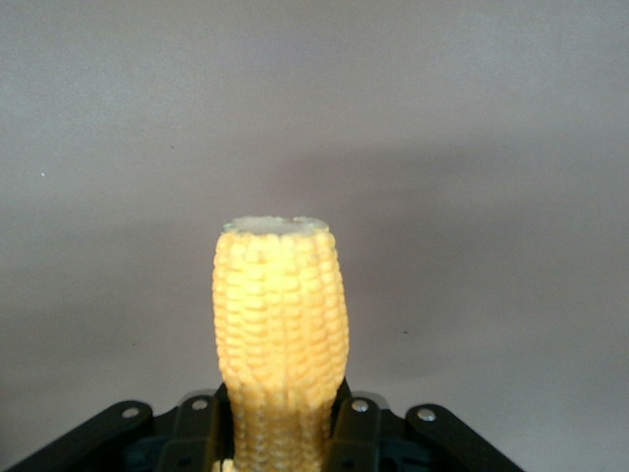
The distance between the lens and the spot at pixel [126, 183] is 25.3 centimetres.
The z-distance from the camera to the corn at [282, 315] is 11.5 centimetres.
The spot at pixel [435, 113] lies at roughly 26.3 centimetres from the camera.
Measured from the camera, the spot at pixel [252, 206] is 26.7 centimetres away.
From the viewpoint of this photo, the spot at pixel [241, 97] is 24.6 centimetres away.
